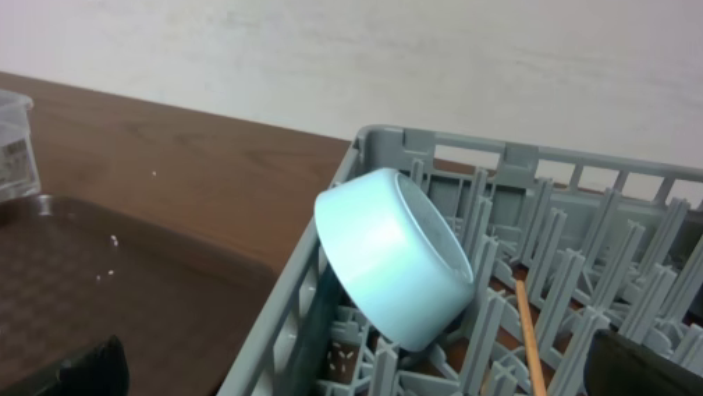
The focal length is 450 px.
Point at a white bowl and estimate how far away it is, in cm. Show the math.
Pixel: (398, 262)
Opposite edges: (347, 183), (443, 328)
Size in pixels = sqrt((443 - 347)^2 + (328 - 183)^2) = 174 px
Real size ≈ 10.1 cm
Depth = focal length * real size / size in pixels = 450 * 10.1 / 174 = 26.1 cm
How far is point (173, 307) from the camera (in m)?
0.338
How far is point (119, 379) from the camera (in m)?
0.091
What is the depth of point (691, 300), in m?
0.335
